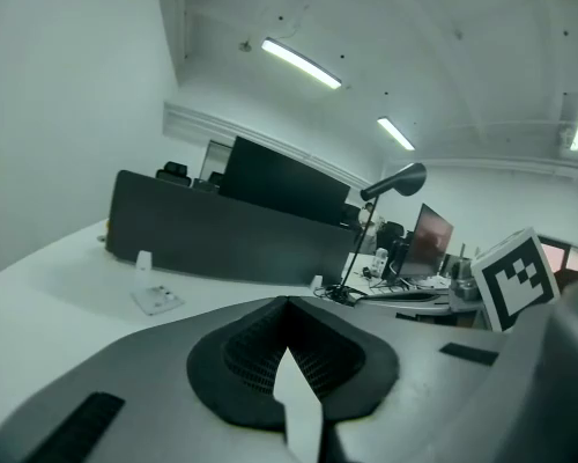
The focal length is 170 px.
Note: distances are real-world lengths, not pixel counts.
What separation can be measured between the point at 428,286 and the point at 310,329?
1403 millimetres

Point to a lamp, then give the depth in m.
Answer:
(393, 183), 0.580 m

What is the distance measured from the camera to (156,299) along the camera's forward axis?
325mm

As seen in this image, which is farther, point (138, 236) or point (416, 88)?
point (416, 88)

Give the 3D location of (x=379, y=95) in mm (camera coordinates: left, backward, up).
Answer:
(-1672, -2380, 2405)

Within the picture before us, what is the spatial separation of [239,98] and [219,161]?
1256 mm

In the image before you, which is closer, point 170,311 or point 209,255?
point 170,311

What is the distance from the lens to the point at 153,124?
1.874 m

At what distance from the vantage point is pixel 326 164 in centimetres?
343.4

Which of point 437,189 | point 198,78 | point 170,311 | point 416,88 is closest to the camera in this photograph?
point 170,311

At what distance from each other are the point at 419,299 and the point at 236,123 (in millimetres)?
3196

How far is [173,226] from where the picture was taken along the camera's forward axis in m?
0.412

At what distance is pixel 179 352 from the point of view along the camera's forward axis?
0.171 feet

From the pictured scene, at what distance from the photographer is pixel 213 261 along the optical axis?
0.486 m

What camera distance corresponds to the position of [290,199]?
712mm

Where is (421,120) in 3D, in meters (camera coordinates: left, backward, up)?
(-2.708, -2.598, 2.147)

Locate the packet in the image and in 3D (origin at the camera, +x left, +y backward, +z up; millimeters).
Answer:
(157, 299), at (289, -326, -158)

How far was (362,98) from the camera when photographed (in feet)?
8.561

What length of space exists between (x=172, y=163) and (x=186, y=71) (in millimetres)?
1899
